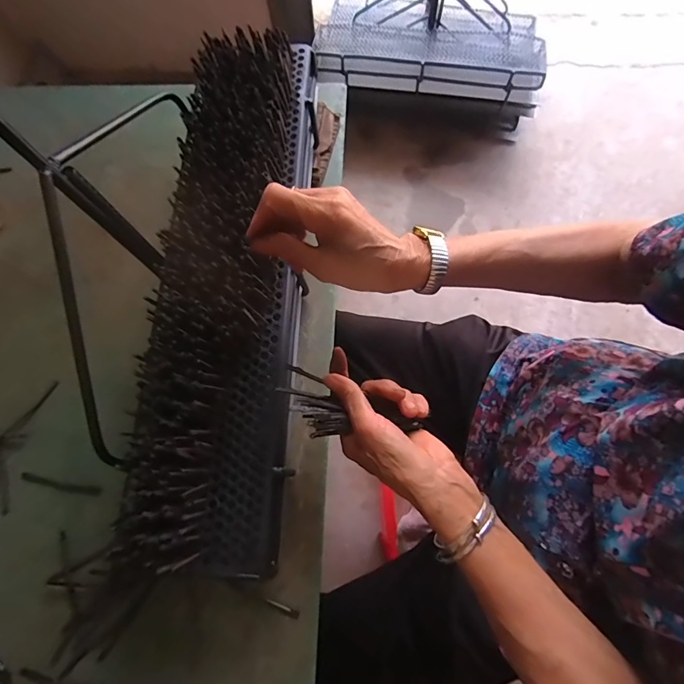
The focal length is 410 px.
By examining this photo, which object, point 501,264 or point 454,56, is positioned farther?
point 454,56

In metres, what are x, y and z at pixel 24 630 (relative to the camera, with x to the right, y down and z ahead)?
(-0.328, 0.299, 0.420)

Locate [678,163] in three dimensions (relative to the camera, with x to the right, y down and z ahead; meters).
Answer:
(1.095, -0.582, 1.321)

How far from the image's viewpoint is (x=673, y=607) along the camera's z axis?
0.830ft

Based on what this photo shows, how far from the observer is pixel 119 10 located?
138.3 cm

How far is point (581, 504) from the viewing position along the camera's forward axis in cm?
34.6

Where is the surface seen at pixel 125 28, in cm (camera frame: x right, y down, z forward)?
(-76.4, -110.5, 143.2)

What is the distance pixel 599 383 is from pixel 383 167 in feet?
3.996

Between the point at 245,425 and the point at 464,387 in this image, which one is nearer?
the point at 245,425

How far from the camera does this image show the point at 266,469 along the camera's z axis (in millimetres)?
381

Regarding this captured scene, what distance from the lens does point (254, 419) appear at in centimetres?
39.3

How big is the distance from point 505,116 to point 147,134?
1129mm

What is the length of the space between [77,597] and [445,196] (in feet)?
4.152

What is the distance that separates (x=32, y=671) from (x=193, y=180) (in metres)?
0.533

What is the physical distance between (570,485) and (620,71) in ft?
5.373

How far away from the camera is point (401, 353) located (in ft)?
1.866

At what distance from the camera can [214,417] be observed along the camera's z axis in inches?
15.60

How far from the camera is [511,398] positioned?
481mm

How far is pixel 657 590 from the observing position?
0.865ft

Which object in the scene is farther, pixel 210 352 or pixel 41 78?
pixel 41 78

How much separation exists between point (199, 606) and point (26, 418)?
0.988 ft

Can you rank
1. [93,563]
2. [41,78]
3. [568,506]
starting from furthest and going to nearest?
1. [41,78]
2. [93,563]
3. [568,506]

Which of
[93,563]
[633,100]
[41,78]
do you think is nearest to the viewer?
[93,563]
